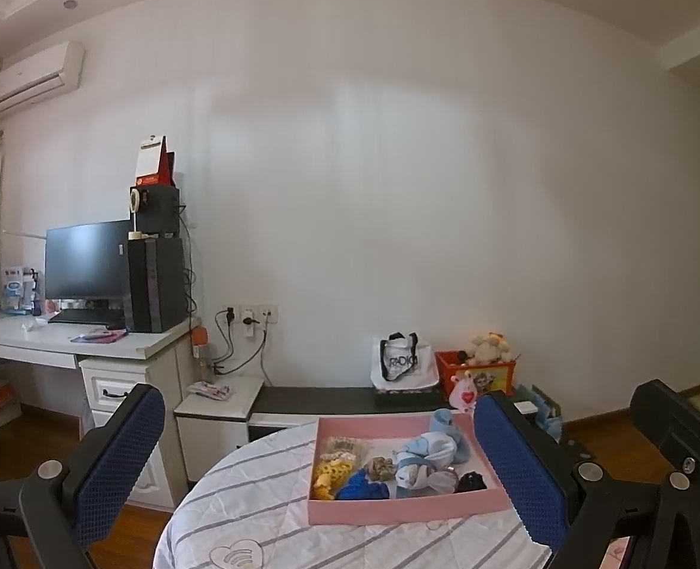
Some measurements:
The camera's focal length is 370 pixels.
[request] Find the depth of the point at (74, 291).
Options: 1.7 m | 0.5 m | 3.3 m | 0.9 m
[reply] 1.7 m
[request] How much distance separates the camera from the point at (49, 83)?
Options: 6.7 m | 1.7 m | 3.4 m
[reply] 1.7 m
[request] i need the depth for the point at (527, 560)
Options: 0.1 m | 0.5 m | 0.2 m | 0.3 m
[reply] 0.3 m
[request] Looking at this photo, what's the depth of the point at (275, 308)?
Options: 4.0 m | 8.4 m | 0.9 m | 1.9 m
[reply] 1.9 m
